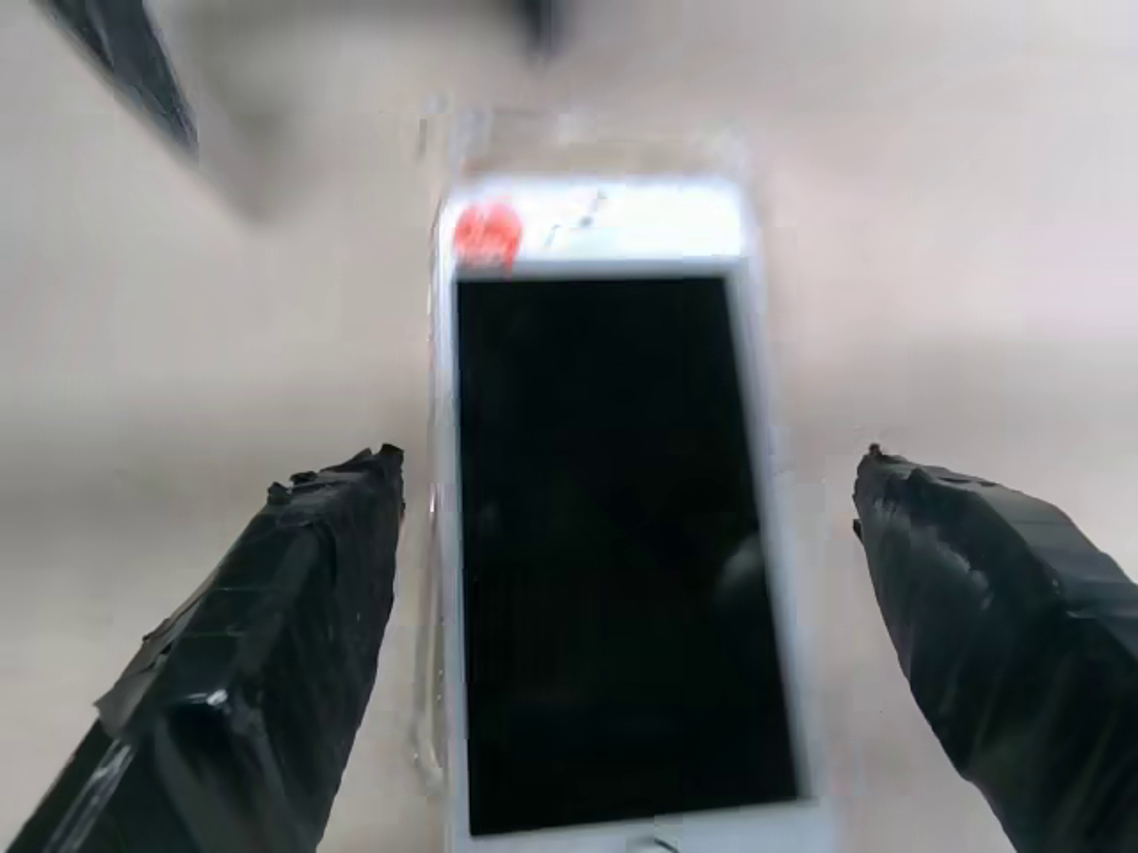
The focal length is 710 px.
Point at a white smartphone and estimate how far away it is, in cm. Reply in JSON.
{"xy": [552, 285], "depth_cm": 12.9}
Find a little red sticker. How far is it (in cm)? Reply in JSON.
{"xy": [488, 230], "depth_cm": 13.1}
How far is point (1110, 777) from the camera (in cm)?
5.7
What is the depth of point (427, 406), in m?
0.123
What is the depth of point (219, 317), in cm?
12.4
